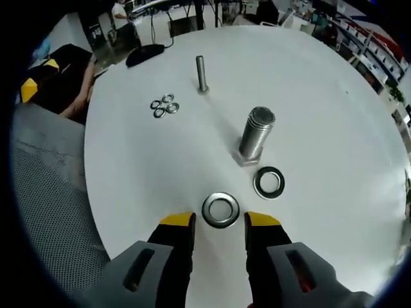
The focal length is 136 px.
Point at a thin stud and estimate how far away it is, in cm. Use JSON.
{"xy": [202, 73], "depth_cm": 15.6}
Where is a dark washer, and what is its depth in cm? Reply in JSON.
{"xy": [269, 182], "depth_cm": 13.4}
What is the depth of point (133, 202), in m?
0.127
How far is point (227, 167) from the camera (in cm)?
14.2
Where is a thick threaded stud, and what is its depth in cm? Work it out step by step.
Location: (255, 136)
Endpoints: (243, 131), (266, 138)
Span in the image = sqrt((266 - 243)^2 + (138 - 131)^2) = 24 px
True span ≈ 1.9 cm
Depth = focal length * true span / span in the image = 136 * 1.9 / 24 = 10.8 cm
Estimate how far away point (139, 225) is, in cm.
11.7
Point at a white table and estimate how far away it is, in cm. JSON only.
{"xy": [320, 115], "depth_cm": 17.1}
